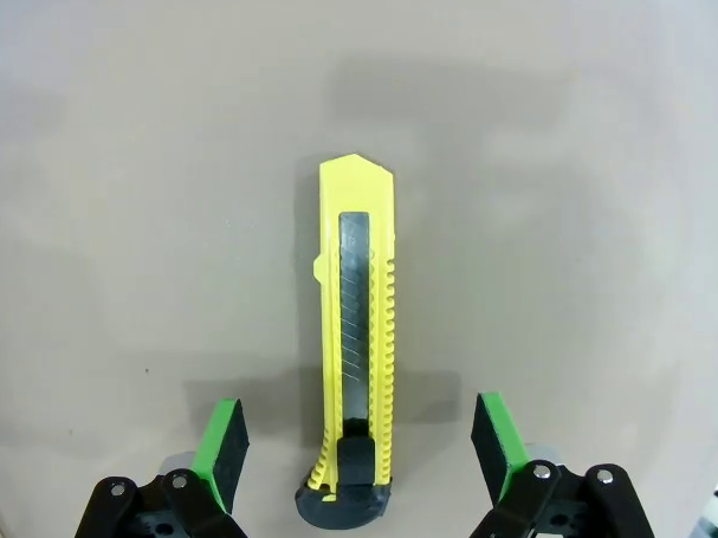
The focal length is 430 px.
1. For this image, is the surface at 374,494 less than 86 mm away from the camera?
no
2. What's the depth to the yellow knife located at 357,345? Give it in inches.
5.6 in
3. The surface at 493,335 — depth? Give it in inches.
5.8 in
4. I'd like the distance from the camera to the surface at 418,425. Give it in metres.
0.155 m
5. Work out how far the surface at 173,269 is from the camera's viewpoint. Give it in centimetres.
13.7 cm
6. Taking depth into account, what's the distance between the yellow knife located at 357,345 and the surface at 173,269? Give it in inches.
2.7 in
